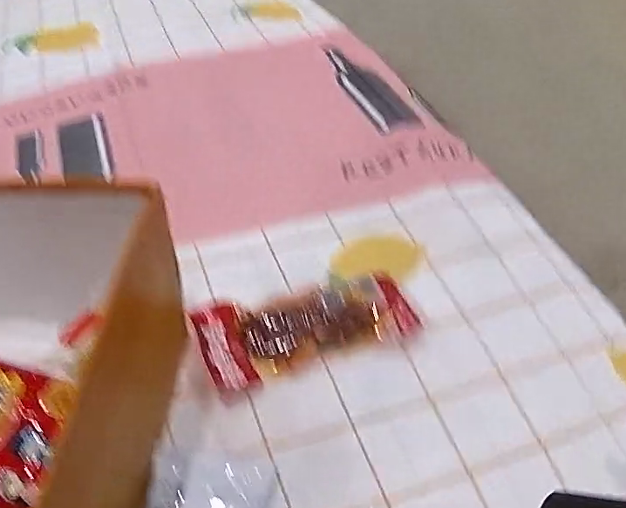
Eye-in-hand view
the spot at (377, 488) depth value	12 in
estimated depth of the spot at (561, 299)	16 in
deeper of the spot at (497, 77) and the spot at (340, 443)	the spot at (497, 77)
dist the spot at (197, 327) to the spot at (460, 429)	6 in
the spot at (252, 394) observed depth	14 in
